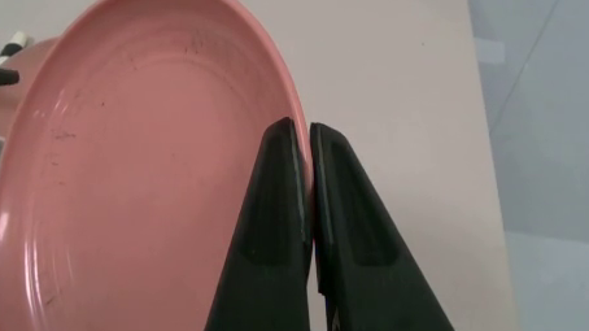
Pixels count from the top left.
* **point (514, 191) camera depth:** 42 in.
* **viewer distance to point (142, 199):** 7 in.
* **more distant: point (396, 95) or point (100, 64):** Point (396, 95).
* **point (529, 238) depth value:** 45 in.
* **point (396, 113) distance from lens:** 19 in.
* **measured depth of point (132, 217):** 7 in.
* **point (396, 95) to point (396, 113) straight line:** 1 in.
